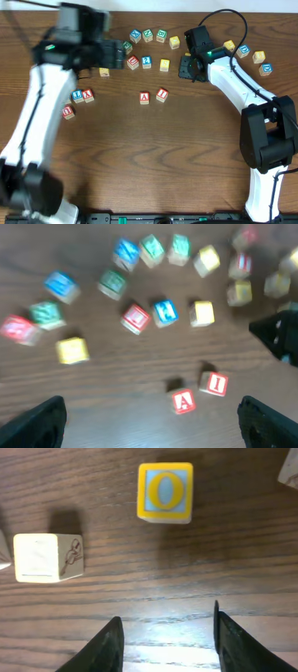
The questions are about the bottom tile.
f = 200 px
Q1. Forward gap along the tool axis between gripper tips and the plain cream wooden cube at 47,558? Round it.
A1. 0.04 meters.

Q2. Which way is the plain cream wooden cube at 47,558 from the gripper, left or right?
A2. Left.

